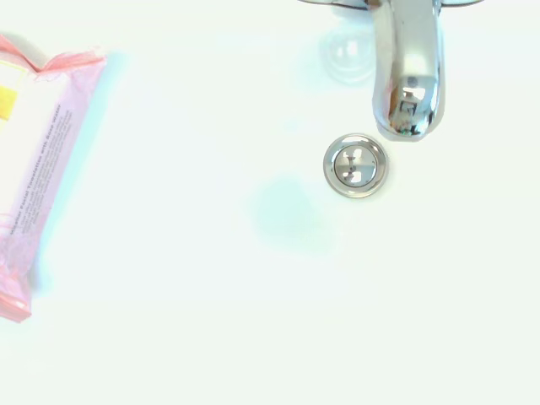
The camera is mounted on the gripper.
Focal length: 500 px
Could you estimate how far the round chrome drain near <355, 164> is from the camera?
~0.479 metres
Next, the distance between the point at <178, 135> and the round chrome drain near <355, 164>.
~0.178 metres
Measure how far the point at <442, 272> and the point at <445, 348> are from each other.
~0.068 metres
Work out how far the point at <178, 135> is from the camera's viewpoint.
~0.507 metres
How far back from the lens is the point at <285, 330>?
~0.474 metres
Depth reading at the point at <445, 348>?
~0.461 metres
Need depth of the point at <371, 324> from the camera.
~0.468 metres
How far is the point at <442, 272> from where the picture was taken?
~0.468 metres
